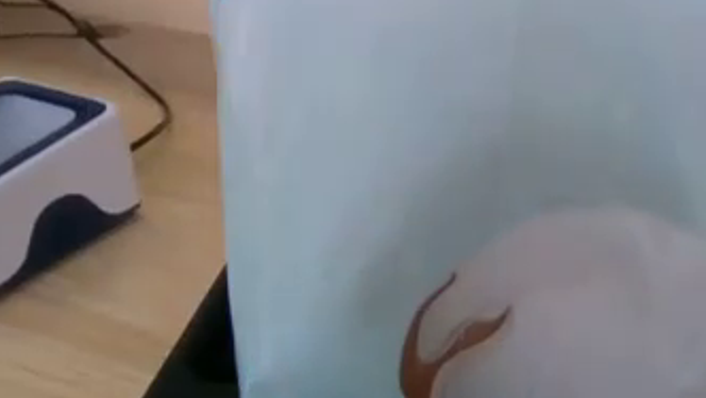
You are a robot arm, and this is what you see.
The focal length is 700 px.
sensor-to-pixel column 30, row 222 distance (millimetres): 351
pixel column 449, row 252 distance from lens (millimetres): 65
est. distance pixel column 449, row 252 to pixel column 498, row 220 (millimetres): 6
larger camera distance pixel column 207, row 213 or pixel column 498, row 220: pixel column 207, row 213
pixel column 443, row 186 depth value (millimetres): 62
lens-to-pixel column 83, row 60 distance (millimetres): 633
